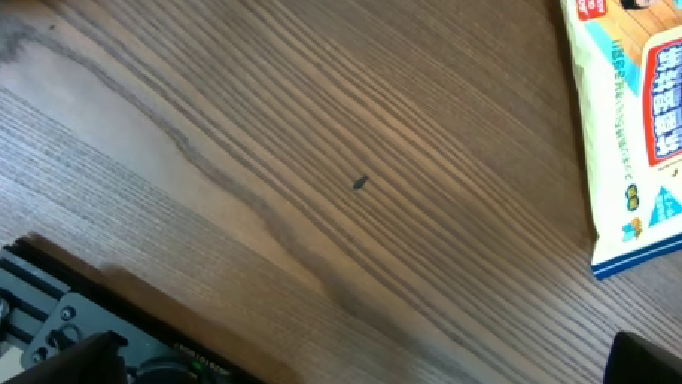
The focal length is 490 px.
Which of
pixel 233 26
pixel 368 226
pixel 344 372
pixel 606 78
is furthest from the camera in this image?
pixel 344 372

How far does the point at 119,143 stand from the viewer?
333mm

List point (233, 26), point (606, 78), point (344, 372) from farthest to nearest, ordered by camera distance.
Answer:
1. point (344, 372)
2. point (233, 26)
3. point (606, 78)

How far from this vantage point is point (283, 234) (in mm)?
350

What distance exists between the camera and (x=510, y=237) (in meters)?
0.356

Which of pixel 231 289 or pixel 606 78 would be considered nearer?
pixel 606 78

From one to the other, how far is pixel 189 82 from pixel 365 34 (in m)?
0.121

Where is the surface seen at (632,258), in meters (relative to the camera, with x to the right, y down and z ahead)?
(0.213, 0.048, 0.341)

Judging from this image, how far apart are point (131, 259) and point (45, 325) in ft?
0.218

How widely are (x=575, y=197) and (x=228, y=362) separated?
280 millimetres

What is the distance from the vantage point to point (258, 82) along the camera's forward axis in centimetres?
32.7

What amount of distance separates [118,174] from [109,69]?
0.070 meters

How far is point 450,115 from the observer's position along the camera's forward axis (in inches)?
13.21

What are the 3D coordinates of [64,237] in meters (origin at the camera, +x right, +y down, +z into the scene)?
(-0.192, 0.032, 0.346)

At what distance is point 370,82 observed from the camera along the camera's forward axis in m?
0.329

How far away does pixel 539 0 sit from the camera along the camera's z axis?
321 mm

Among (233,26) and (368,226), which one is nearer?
(233,26)

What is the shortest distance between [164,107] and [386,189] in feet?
0.528

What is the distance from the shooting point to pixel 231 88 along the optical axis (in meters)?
0.327

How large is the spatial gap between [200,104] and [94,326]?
0.166 metres

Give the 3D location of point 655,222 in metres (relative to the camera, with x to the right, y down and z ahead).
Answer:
(0.223, 0.022, 0.329)

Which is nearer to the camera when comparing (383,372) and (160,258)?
(160,258)

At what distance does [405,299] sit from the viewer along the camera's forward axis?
0.364 metres
